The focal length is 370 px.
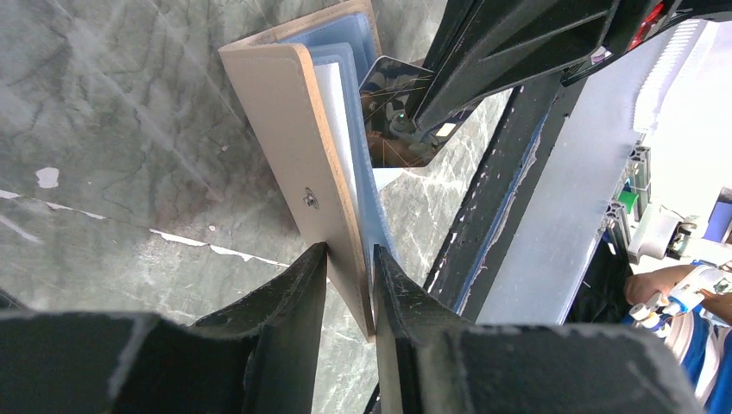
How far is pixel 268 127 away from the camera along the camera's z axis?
137 mm

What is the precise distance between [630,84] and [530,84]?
34.9cm

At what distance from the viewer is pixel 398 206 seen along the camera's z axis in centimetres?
25.7

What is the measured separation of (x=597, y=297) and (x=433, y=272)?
762 mm

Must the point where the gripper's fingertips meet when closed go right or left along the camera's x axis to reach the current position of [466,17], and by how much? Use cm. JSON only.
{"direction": "right", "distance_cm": 4.3}

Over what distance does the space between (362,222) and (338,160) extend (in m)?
0.026

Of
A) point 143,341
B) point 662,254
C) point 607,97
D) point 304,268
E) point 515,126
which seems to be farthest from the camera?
point 662,254

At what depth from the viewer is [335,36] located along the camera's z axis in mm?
172

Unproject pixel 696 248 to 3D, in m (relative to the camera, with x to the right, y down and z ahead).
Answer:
(0.774, 0.092, 0.861)

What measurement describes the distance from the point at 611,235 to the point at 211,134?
35.91 inches

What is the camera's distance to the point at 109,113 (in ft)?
0.421

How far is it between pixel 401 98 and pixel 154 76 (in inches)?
3.72

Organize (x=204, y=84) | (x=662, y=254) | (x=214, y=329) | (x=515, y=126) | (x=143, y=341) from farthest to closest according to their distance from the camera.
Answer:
(x=662, y=254) → (x=515, y=126) → (x=204, y=84) → (x=214, y=329) → (x=143, y=341)

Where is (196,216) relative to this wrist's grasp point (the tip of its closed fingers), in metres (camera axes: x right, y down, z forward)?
(-0.067, -0.014, 0.012)

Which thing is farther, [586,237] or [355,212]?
[586,237]

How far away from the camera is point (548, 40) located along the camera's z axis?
0.152 meters

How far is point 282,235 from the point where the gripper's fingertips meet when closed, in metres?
0.060

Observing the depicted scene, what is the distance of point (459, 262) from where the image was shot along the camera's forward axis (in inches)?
13.48

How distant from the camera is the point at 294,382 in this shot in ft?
0.277

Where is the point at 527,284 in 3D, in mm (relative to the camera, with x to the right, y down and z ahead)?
(217, 100, 494)

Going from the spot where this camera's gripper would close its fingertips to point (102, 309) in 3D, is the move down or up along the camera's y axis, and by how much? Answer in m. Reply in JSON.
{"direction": "down", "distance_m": 0.022}

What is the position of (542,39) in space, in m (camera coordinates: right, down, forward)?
(0.073, -0.070, 0.151)

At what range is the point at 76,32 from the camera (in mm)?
116

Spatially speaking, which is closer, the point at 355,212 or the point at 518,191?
the point at 355,212

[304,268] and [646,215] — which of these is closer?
[304,268]

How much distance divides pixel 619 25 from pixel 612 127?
0.509m

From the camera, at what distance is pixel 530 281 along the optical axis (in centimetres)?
49.9
